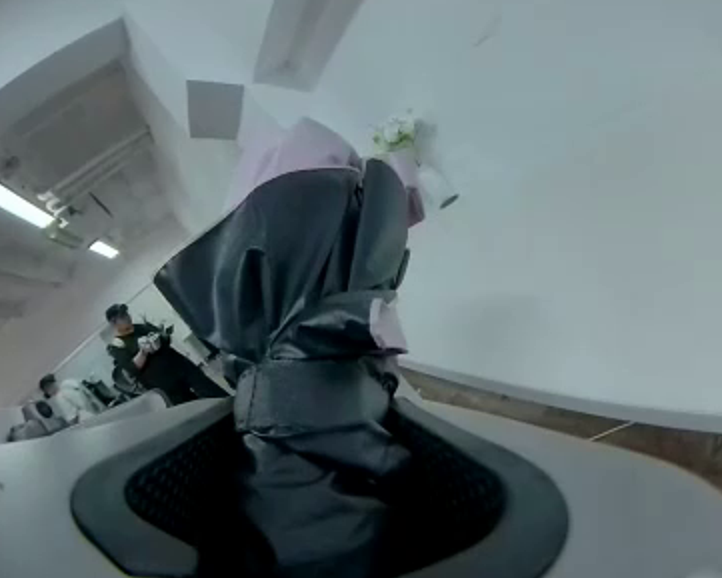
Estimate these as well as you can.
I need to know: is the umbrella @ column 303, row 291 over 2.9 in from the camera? Yes.
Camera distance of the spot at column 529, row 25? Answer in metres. 0.433 m.
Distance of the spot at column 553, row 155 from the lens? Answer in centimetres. 61.0 cm.
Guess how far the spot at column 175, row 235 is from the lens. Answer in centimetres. 477.7 cm.
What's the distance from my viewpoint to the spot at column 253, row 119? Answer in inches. 38.2 in.
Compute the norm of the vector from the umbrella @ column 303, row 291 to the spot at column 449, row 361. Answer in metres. 0.286 m.
